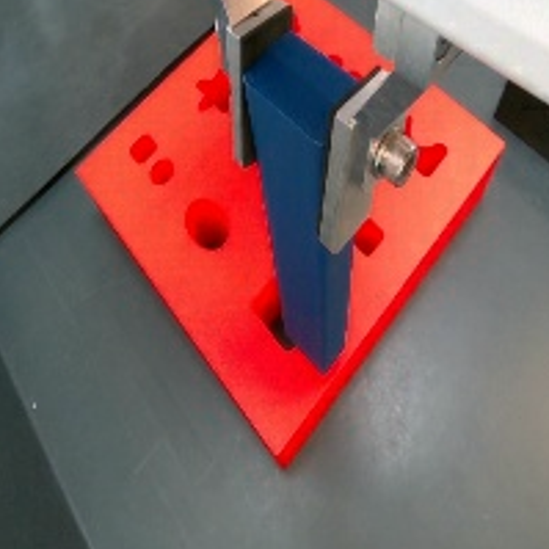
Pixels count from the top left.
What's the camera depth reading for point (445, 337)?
312 mm or so.

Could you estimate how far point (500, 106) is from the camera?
359 mm from the camera.

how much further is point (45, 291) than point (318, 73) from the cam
Around 221 mm, I think.

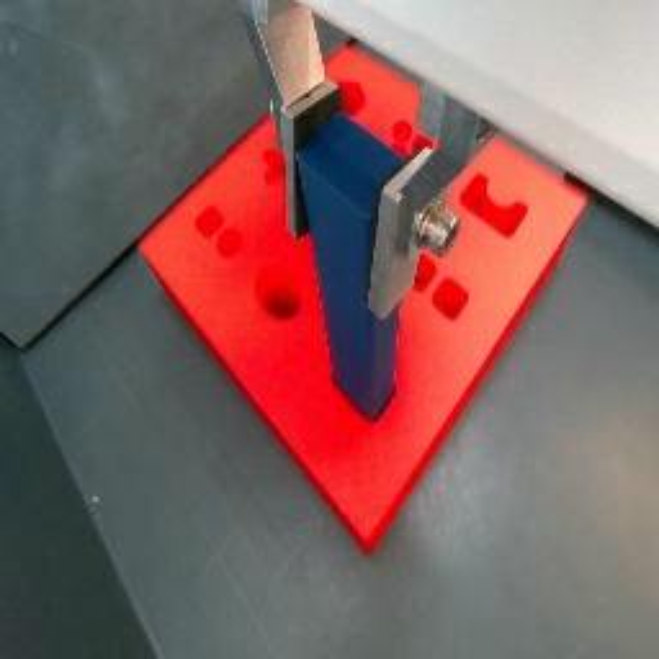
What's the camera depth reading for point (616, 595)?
227 mm or so.

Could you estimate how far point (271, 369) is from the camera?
250 mm from the camera.

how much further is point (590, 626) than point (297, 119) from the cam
Around 93 mm, I think.

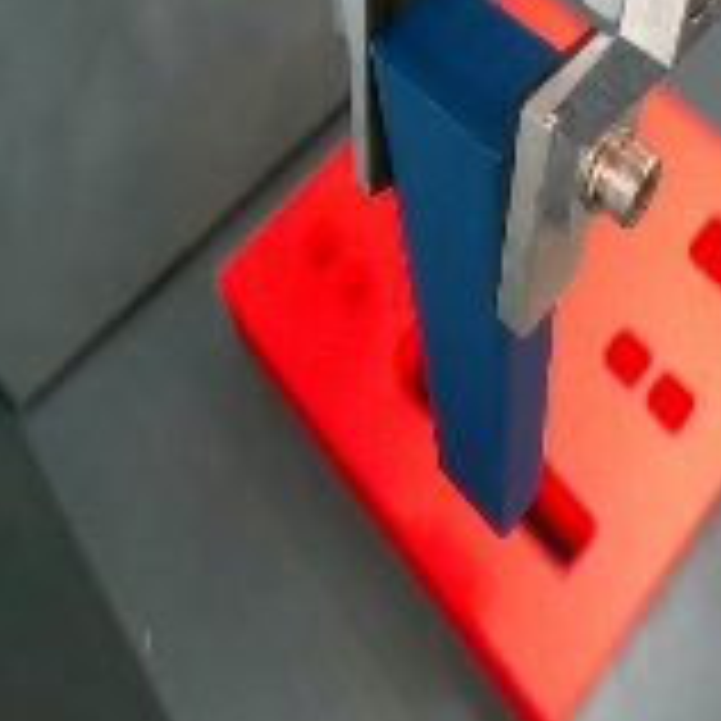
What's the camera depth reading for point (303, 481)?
377 mm or so.

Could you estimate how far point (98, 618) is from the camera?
350 mm from the camera.

